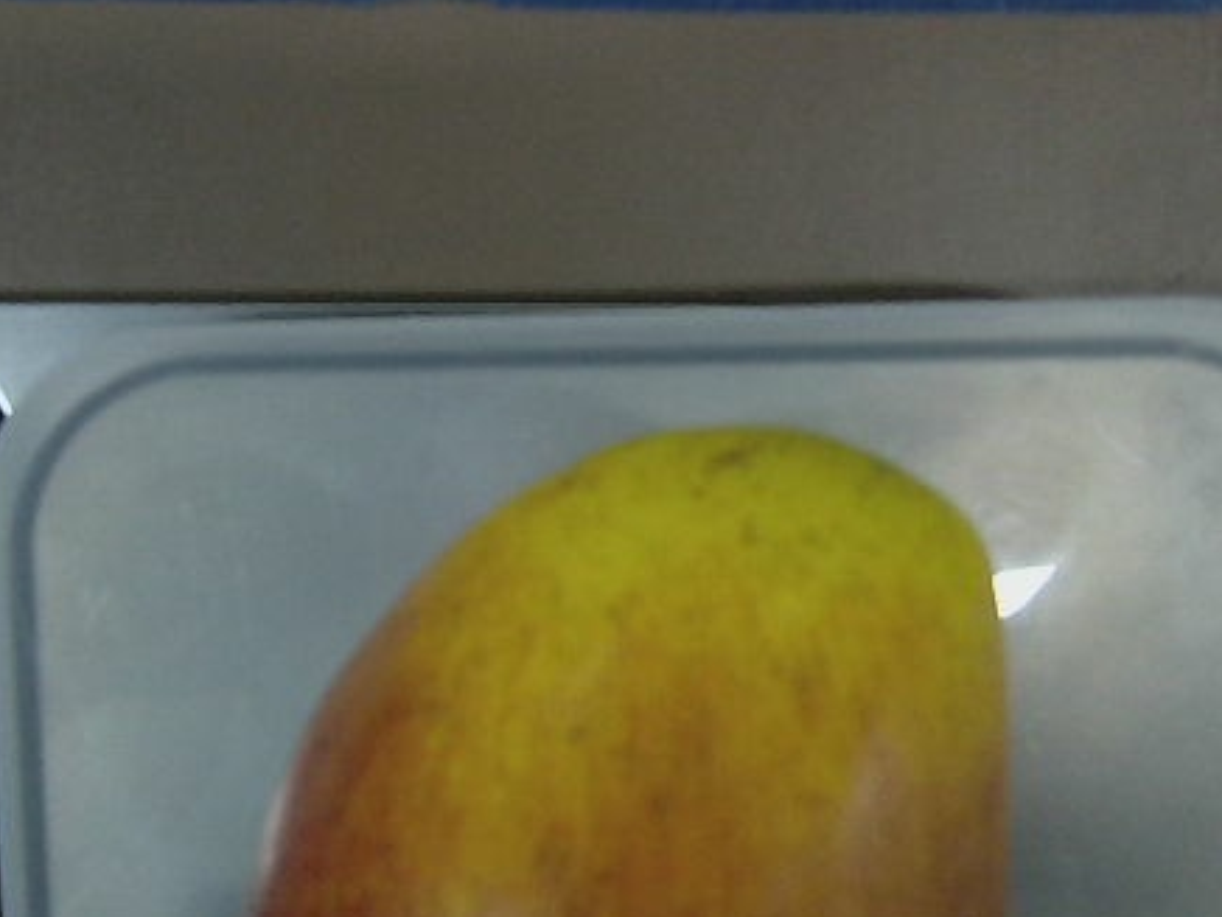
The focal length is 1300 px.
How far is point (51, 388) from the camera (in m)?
0.141
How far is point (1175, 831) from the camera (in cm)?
14.3
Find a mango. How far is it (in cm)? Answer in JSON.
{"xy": [646, 817], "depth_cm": 11.2}
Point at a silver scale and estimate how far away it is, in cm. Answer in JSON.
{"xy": [1167, 565], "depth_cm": 14.1}
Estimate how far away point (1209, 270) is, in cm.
17.5
